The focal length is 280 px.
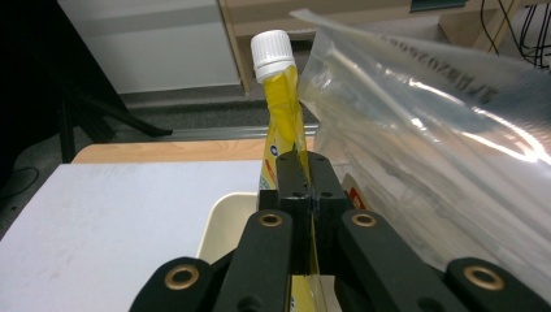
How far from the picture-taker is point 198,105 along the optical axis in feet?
5.087

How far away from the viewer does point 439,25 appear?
1.634 metres

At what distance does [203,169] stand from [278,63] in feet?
1.083

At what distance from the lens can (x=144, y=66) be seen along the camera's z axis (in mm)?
1452

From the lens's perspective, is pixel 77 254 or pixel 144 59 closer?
pixel 77 254

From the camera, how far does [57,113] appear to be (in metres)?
1.261

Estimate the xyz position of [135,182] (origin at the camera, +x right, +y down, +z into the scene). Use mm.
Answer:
(-211, 40, 429)

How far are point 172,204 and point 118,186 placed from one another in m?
0.104

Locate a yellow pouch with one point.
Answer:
(282, 111)

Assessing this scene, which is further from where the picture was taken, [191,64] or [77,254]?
[191,64]

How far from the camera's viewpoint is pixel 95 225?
1.275 ft

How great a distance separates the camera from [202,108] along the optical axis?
1529 mm

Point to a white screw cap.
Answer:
(272, 53)

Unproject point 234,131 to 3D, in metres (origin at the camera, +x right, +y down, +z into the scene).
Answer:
(-0.186, -0.116, 1.332)

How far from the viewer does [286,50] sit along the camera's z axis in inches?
4.73

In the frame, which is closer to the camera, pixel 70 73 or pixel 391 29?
pixel 70 73

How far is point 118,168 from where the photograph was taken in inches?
17.83

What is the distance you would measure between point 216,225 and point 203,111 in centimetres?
132.2

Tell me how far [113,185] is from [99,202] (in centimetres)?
3.1
